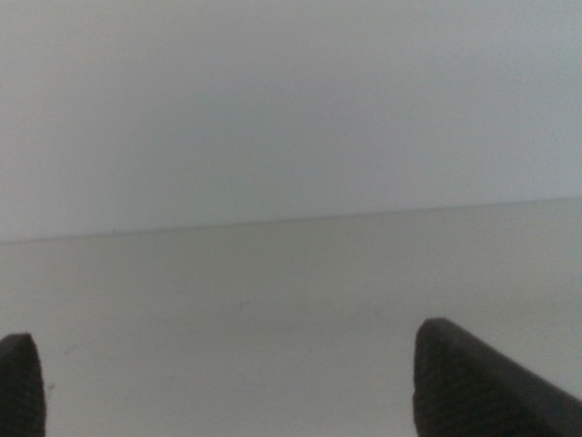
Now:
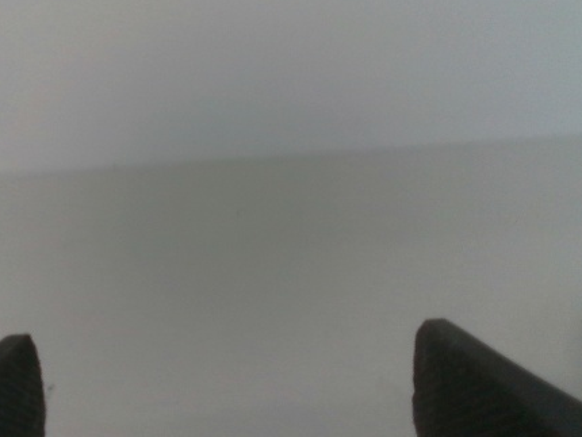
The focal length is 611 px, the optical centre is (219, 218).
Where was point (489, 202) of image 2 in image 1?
[494, 295]
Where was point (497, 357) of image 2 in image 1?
on the gripper
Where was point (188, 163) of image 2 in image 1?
[192, 229]
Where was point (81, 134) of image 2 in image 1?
[83, 206]
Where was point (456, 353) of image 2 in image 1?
on the gripper
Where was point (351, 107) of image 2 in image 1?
[358, 179]
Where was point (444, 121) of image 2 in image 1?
[452, 191]
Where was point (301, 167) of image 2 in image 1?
[305, 238]
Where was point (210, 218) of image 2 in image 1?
[215, 314]
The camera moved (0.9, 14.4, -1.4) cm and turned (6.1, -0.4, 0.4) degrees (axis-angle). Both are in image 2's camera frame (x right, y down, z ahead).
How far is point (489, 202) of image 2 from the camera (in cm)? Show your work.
Same point in image 1: (494, 295)
Lens distortion: small
Without the rotation = (494, 295) rotated by (-6.1, 0.4, -0.4) degrees = (505, 361)
Shift in y = 361 − 202 = 159 px
Pixels from centre = 361 − 218 = 143 px
Depth = (focal length × move down − pixels from centre × move ahead) ÷ shift = (611 × 14.4 − 143 × (-1.4)) ÷ 159 = (8798.4 − (-200.2)) ÷ 159 = 8998.6 ÷ 159 = 56.6 cm
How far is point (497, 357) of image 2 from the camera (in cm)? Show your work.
Same point in image 1: it moves with the camera, so can't triangulate
Depth by eye ≈ 9.8 cm
